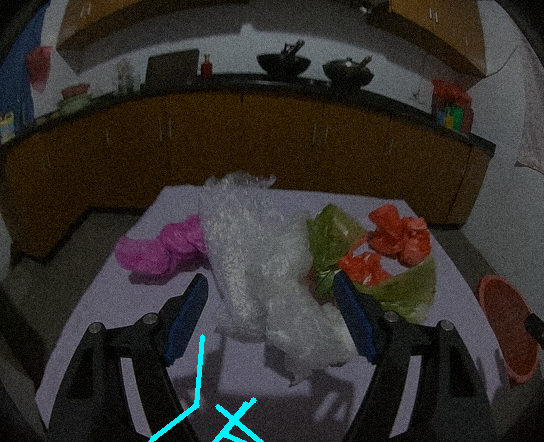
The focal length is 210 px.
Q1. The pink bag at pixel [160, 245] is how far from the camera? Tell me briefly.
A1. Maybe 22.4 cm.

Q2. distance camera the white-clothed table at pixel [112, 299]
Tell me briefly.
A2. It's roughly 18.4 cm from the lens.

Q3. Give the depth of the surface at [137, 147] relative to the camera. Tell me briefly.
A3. Roughly 91.5 cm.

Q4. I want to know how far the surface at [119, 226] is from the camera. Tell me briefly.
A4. The camera is 109.3 cm from the surface at [119, 226].

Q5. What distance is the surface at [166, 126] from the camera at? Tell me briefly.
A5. It's roughly 87.4 cm from the lens.

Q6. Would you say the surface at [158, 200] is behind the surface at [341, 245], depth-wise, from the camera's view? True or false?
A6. true

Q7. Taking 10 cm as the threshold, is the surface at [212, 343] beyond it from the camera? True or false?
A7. true

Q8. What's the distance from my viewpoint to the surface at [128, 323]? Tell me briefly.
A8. Looks like 16.7 cm.

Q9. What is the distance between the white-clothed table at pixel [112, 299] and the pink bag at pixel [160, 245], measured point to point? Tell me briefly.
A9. Looks like 9.6 cm.

